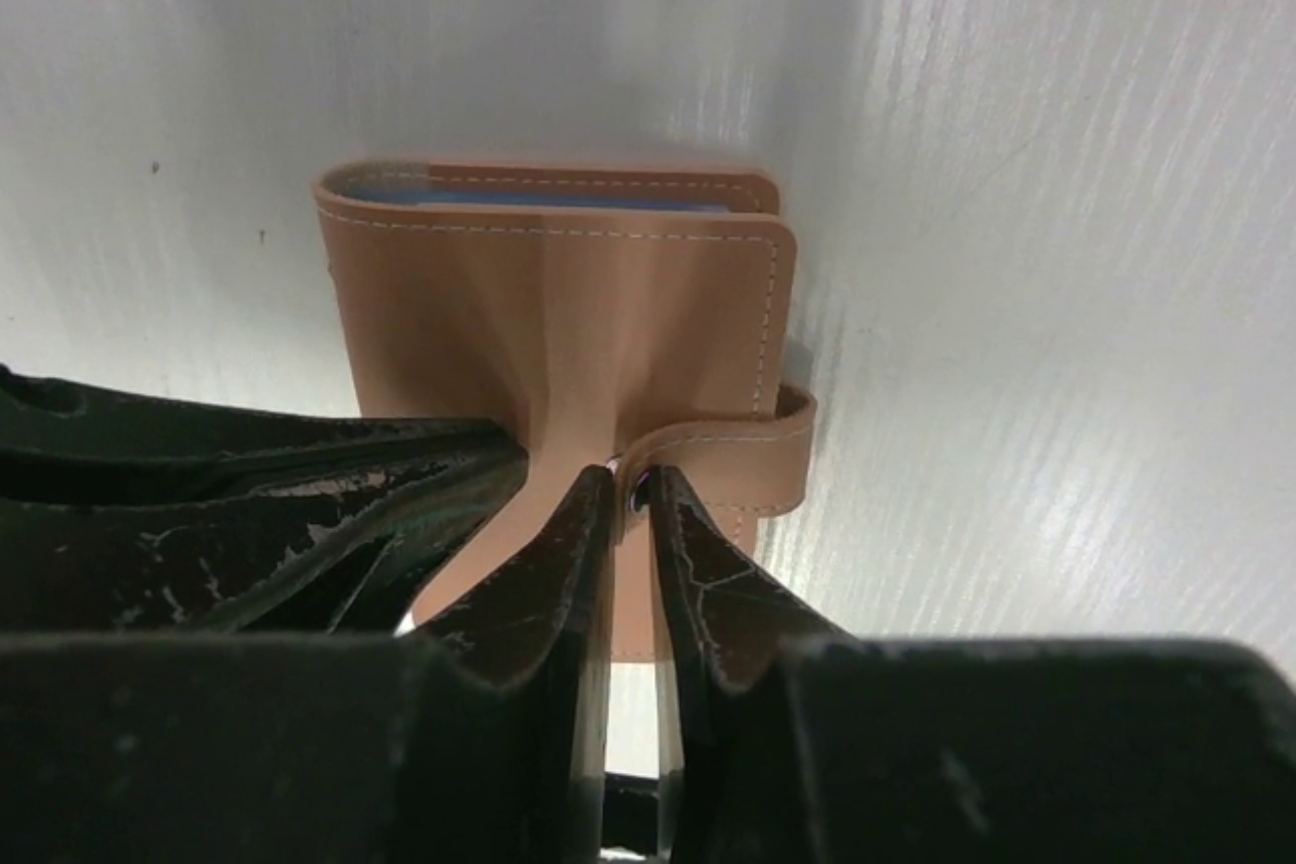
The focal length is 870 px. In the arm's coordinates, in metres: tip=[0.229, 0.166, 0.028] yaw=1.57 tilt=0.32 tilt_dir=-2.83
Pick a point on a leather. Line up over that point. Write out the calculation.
Leather: at (575, 322)
Going straight down, the gripper lands at: (633, 457)
Offset right in the image ≈ -0.009 m
Offset up in the image ≈ 0.026 m
Image right, in the arm's axes = (cos(yaw), sin(yaw)) = (cos(1.57), sin(1.57)) = (0.001, 1.000)
Image up, in the arm's axes = (-sin(yaw), cos(yaw)) = (-1.000, 0.001)
Move = offset right * image right + offset up * image up = -0.009 * (0.001, 1.000) + 0.026 * (-1.000, 0.001) = (-0.026, -0.009) m
Goal = tip + move = (0.229, 0.166) + (-0.026, -0.009) = (0.203, 0.157) m
Distance to move = sqrt((-0.026)^2 + (-0.009)^2) = 0.028 m
Lined up already (within 0.02 m)? 0.028 >= 0.02, so no
